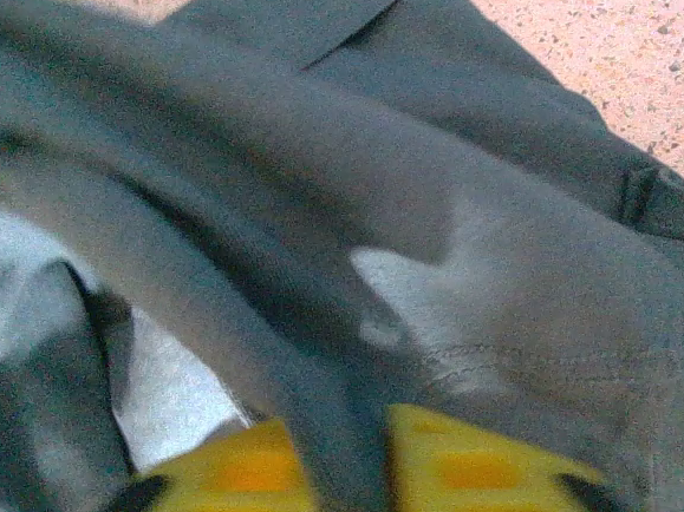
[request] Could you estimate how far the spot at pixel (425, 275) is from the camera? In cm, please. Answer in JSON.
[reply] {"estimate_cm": 13.3}
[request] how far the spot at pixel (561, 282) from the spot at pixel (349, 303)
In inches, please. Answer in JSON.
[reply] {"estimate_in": 2.3}
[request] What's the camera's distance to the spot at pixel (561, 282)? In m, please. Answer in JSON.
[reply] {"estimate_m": 0.123}
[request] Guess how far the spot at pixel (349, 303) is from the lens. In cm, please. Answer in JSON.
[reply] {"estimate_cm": 13.6}
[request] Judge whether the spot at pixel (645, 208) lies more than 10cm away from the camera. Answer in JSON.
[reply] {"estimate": true}
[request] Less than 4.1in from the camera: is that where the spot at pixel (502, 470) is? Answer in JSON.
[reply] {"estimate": true}
